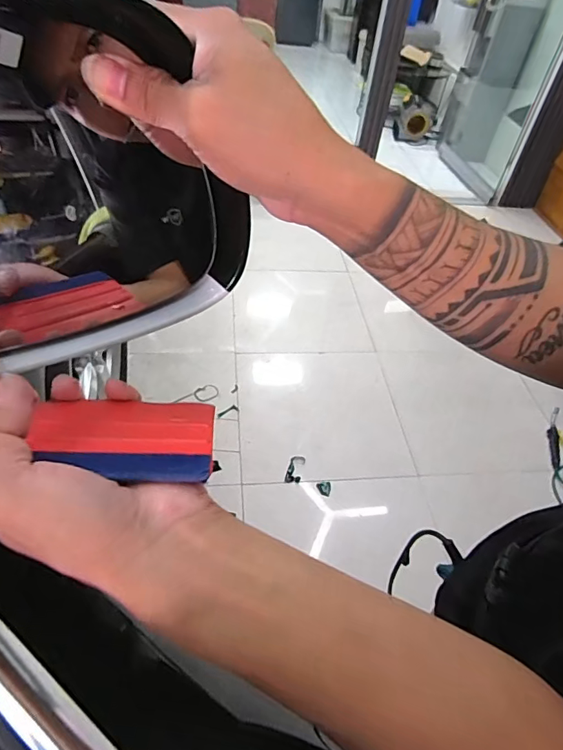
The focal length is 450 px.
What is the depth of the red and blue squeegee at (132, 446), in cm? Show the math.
Opposite edges: (26, 438), (213, 444)
Real span ≈ 9.1 cm
Apparent span = √((213 - 26)² + (444 - 438)²) = 187 px
Distance from the camera = focal length · real span / apparent span = 450 · 9.1 / 187 = 21.9 cm
